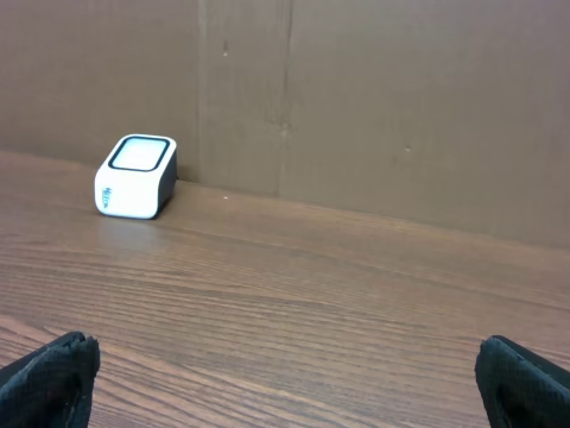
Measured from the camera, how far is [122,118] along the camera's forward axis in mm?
691

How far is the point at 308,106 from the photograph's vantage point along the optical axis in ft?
1.96

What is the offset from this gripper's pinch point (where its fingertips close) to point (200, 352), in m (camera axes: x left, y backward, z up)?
(0.076, -0.245, -0.087)

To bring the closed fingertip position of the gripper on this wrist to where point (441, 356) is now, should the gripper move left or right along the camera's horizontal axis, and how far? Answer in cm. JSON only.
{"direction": "right", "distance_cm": 14.5}

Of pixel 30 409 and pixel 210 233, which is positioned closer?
pixel 30 409

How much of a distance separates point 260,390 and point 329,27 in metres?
0.48

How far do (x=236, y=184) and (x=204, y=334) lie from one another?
0.36 metres

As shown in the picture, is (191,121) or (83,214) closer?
(83,214)

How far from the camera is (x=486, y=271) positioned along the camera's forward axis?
50.1 cm

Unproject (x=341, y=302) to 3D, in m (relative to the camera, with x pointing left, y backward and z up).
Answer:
(-0.062, -0.419, -0.096)

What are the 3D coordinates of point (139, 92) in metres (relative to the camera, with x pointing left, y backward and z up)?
(0.248, -0.662, 0.209)

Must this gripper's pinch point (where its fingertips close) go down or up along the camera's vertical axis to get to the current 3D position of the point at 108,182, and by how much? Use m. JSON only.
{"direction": "up", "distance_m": 0.078}

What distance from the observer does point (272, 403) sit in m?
0.30

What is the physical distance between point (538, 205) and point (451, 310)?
0.889 ft

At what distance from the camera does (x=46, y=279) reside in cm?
41.4

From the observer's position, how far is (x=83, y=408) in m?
0.09

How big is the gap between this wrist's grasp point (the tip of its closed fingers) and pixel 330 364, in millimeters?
265

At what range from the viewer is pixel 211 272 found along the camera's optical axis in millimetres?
451

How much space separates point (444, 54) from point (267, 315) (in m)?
0.42

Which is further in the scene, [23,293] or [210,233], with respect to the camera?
[210,233]

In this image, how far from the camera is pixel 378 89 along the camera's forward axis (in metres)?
0.56

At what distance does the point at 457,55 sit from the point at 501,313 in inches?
13.39

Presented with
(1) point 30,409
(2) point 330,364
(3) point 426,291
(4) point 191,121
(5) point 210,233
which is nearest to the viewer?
(1) point 30,409

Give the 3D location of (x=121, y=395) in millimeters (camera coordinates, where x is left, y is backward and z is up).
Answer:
(124, -295, -138)

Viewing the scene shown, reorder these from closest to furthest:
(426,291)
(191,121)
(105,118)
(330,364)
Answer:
1. (330,364)
2. (426,291)
3. (191,121)
4. (105,118)

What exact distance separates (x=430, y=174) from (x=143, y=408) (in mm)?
492

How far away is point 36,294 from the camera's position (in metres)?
0.39
